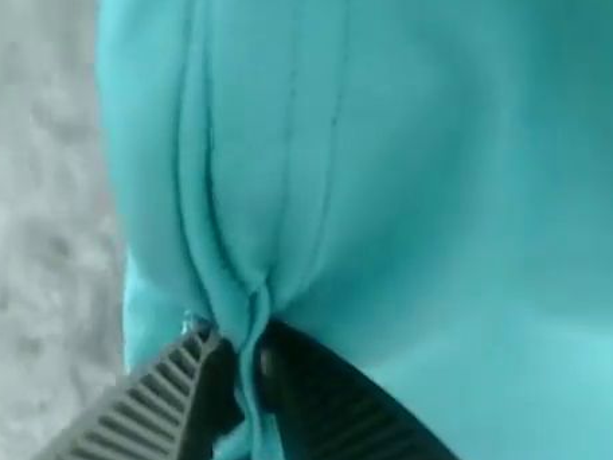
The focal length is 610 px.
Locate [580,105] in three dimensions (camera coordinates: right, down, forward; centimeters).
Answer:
(4.6, -2.1, 10.4)

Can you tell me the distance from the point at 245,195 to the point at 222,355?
31mm

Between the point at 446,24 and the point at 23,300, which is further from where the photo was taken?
the point at 23,300

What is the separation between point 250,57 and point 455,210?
47 mm

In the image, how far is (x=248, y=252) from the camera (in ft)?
0.36

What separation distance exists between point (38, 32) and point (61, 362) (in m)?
0.07

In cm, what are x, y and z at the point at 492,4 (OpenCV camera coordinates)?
(2.8, -3.4, 9.4)

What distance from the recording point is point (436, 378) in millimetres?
132

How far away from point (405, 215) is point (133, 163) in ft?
0.16

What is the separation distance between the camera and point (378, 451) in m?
0.09

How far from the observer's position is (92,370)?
0.13 meters

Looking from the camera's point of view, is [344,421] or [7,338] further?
[7,338]

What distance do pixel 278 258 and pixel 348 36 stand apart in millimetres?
41

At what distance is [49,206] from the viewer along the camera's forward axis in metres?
0.11

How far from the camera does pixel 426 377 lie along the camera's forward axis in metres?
0.13

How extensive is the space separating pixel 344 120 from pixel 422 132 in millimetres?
14

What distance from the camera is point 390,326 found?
0.406 feet

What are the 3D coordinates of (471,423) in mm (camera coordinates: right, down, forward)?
(37, 44, 138)

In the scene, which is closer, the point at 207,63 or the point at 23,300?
the point at 207,63

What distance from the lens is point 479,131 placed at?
10.5 centimetres

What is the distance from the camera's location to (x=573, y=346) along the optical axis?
129 mm
